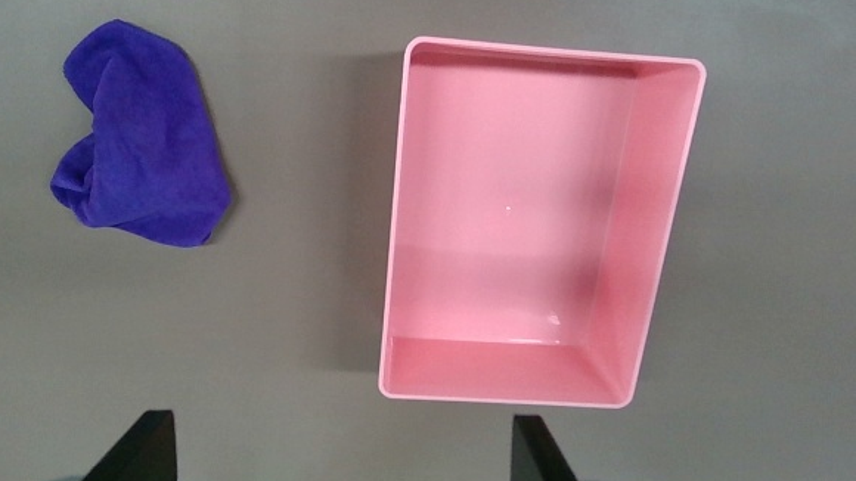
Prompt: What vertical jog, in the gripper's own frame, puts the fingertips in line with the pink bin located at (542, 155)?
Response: Move the gripper 0.074 metres up.

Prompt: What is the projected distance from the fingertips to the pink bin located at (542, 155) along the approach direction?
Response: Close to 0.409 metres.

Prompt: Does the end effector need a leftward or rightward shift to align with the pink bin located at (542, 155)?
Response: Looks like right.

